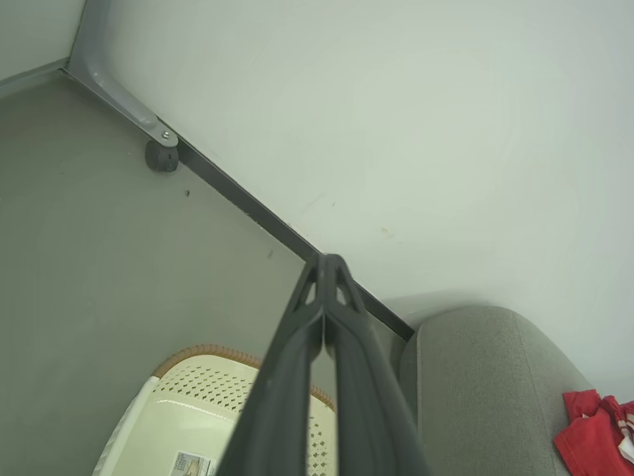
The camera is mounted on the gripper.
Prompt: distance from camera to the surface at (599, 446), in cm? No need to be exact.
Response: 42 cm

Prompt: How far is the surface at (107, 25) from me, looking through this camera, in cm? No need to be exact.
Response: 53 cm

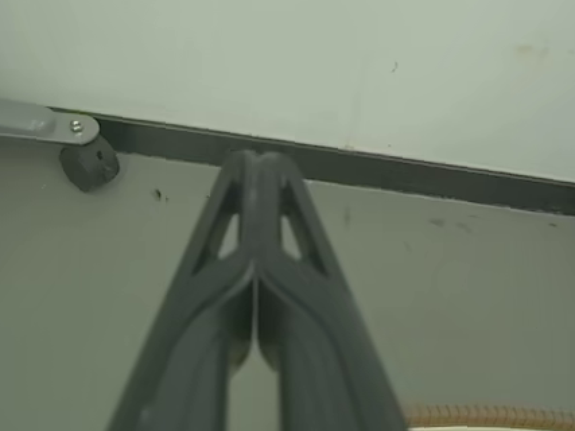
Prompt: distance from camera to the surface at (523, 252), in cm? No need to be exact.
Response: 74 cm

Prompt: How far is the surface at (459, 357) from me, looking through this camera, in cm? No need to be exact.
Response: 64 cm

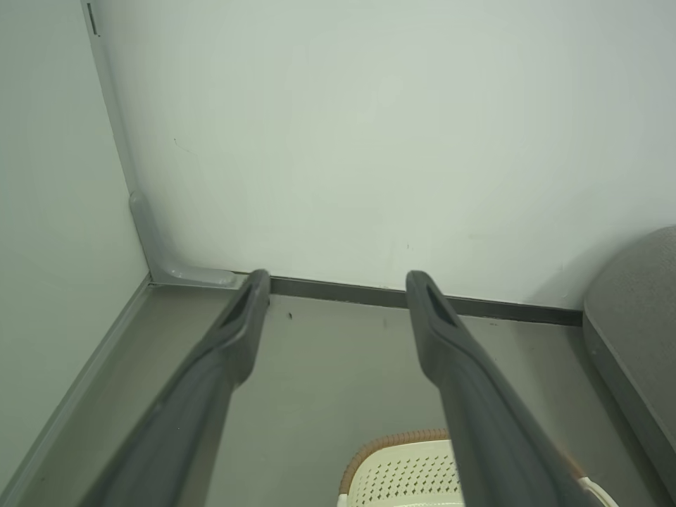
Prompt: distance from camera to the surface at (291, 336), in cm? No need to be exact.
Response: 67 cm

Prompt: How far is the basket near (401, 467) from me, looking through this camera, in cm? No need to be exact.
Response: 40 cm

